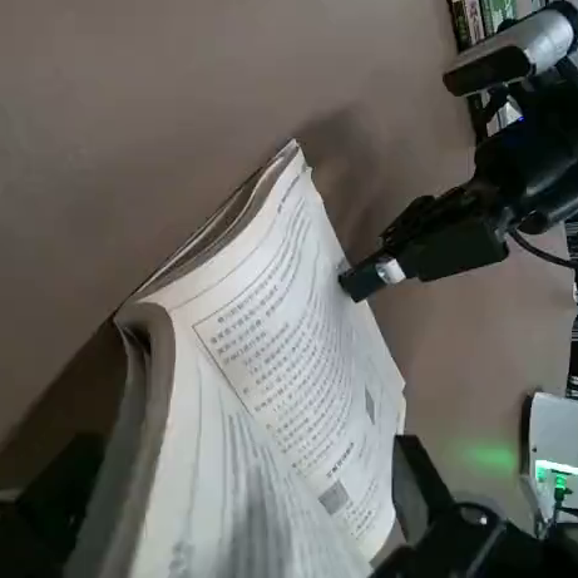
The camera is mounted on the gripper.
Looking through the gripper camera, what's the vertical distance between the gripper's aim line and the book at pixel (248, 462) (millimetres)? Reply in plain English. In gripper coordinates, the vertical delta from the gripper's pointing axis to the book at pixel (248, 462) is 20 mm down.
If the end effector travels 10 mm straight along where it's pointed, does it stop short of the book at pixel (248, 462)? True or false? True.
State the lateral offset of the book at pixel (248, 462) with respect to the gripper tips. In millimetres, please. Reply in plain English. Relative to the jaws, the side-to-side position of the book at pixel (248, 462) is 3 mm to the left.
